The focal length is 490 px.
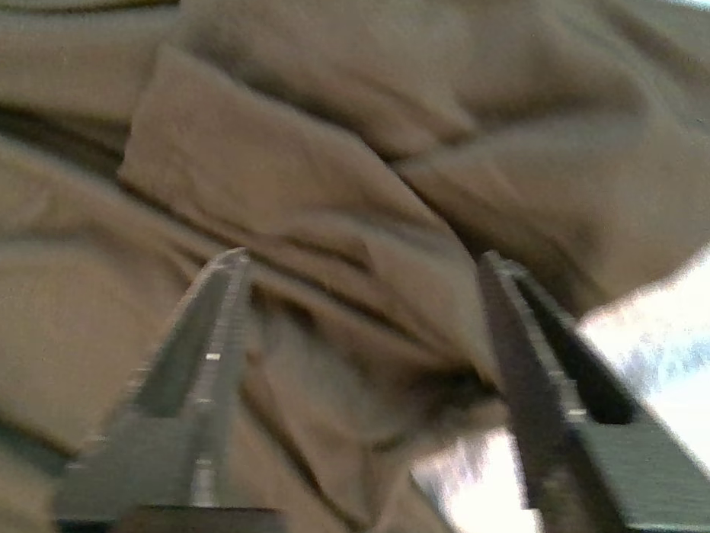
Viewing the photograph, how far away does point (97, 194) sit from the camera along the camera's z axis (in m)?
0.177

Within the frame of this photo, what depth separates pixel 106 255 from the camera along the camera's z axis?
0.186 m

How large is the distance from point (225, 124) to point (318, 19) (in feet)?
0.156

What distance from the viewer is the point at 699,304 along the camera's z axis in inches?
7.90

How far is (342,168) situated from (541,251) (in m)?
0.078

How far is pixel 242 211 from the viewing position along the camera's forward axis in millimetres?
174

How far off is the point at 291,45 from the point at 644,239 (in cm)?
13.8

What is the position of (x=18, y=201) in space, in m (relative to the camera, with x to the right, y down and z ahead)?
(-0.129, -0.025, 0.178)

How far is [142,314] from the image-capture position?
192 millimetres

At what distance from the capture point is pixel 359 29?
0.164 metres

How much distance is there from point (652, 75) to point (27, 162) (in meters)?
0.222

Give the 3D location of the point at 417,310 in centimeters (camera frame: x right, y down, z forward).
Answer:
(2.3, 1.6, 18.4)

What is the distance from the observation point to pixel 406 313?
0.186 meters

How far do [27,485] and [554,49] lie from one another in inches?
10.67

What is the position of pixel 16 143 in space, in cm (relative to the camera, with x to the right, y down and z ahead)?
(-12.3, -4.5, 17.0)

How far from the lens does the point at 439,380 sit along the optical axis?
0.200 meters

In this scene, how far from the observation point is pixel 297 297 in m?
0.186

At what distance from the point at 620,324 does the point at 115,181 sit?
0.208 metres
